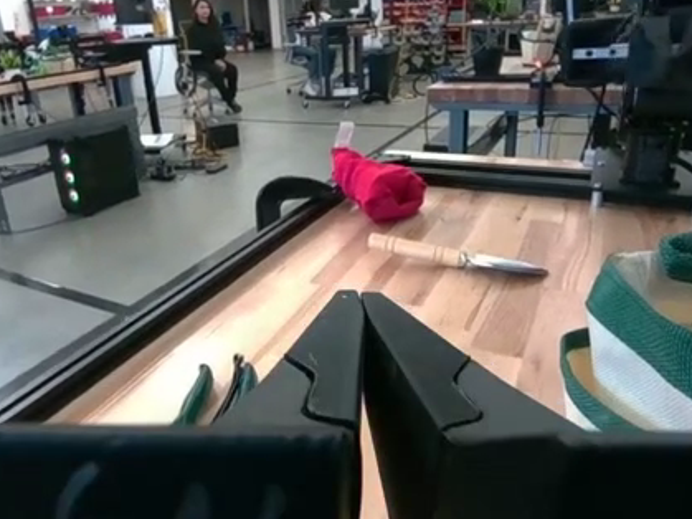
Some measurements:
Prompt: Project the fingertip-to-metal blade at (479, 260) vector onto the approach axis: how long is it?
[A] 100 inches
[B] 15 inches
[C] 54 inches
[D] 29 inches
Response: B

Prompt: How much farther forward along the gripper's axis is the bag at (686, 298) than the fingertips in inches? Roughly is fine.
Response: 3 inches

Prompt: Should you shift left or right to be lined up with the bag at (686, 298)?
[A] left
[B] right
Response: B

